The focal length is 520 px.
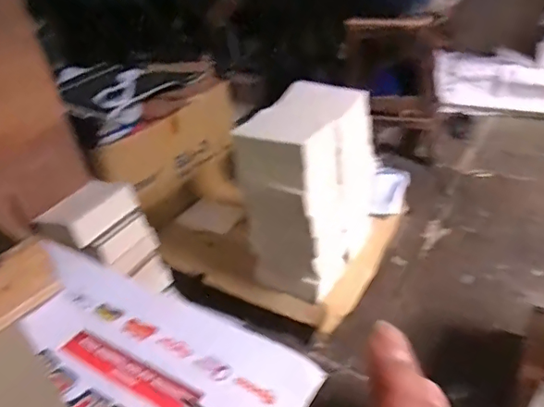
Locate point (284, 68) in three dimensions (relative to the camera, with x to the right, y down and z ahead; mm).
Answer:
(58, -621, 2385)

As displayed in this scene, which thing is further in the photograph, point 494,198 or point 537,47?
point 537,47

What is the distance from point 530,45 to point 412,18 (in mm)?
625

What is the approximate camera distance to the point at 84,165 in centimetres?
181.3

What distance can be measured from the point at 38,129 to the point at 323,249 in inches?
36.49

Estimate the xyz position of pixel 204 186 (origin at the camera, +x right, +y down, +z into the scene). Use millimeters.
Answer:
(-263, -66, 2002)

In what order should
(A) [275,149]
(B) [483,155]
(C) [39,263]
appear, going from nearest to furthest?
(C) [39,263]
(A) [275,149]
(B) [483,155]

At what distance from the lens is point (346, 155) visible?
1428mm

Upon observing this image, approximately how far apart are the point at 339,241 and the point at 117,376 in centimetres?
106.6

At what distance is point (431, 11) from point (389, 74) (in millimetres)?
331

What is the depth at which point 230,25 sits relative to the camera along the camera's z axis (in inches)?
88.04

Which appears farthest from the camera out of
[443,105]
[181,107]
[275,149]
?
[443,105]

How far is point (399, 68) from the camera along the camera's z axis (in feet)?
8.18

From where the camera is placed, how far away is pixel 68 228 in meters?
1.33

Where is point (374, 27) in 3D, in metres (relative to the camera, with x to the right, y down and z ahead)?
(0.470, -0.810, 2.376)

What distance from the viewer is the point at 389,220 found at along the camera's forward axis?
5.812ft

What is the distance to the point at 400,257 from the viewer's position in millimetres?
1876

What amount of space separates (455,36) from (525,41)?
356 mm

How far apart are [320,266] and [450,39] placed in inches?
61.53

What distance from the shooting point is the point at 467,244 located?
6.147ft

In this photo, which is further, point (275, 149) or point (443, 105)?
point (443, 105)

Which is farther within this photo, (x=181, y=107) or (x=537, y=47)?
(x=537, y=47)

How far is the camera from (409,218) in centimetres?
207.5
